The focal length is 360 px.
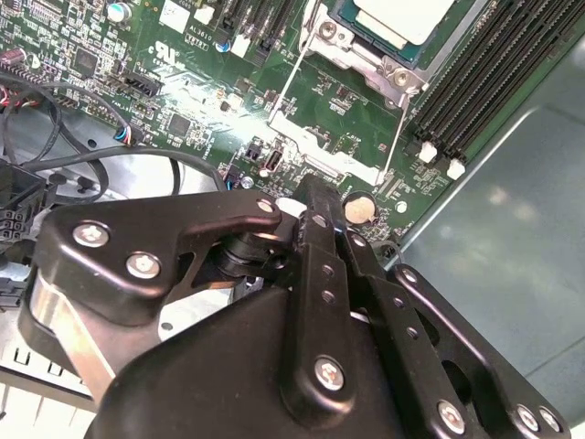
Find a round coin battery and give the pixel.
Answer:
(358, 209)

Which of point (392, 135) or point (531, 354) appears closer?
point (531, 354)

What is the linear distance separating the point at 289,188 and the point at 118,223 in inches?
6.48

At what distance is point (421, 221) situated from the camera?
0.241 m

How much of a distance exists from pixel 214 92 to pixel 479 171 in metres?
0.161

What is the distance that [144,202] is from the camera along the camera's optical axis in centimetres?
8.6

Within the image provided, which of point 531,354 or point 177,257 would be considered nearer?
point 177,257

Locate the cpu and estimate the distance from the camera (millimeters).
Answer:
(399, 16), 175 millimeters

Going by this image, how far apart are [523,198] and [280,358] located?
16.0cm

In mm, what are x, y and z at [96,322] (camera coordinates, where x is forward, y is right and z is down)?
(65, -35, 19)

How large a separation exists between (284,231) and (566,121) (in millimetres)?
152

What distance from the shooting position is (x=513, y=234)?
170 millimetres

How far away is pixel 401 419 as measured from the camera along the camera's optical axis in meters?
0.068

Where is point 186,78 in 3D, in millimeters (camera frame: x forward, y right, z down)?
(201, -59, -78)

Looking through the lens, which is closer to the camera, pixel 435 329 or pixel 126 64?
pixel 435 329

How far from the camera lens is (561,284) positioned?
5.42 inches

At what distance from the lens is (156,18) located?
7.34 inches

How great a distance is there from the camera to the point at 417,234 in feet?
0.790

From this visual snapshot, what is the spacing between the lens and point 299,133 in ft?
0.707
